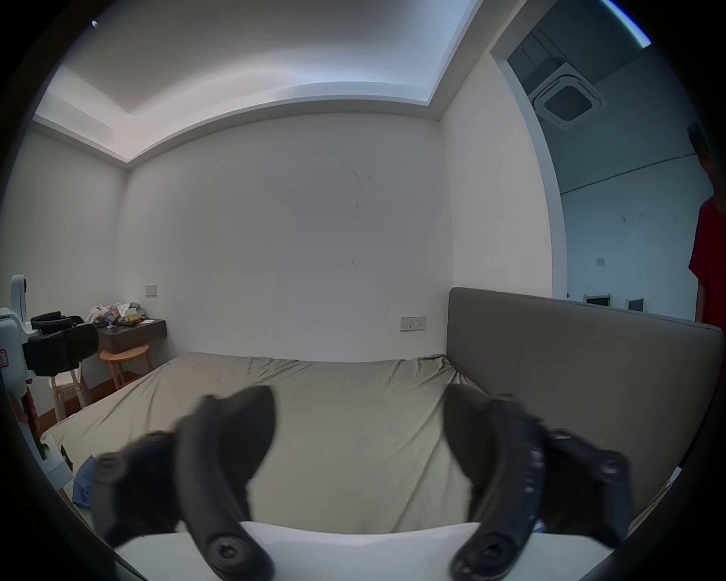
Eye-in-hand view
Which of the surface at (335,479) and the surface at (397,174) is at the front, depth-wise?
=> surface at (335,479)
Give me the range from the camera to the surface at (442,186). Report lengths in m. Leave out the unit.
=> 1.362
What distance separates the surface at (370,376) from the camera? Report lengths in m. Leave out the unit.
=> 1.170
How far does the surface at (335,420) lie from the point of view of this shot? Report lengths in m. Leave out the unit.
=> 0.767
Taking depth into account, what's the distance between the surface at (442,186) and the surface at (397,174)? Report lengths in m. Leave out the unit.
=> 0.338
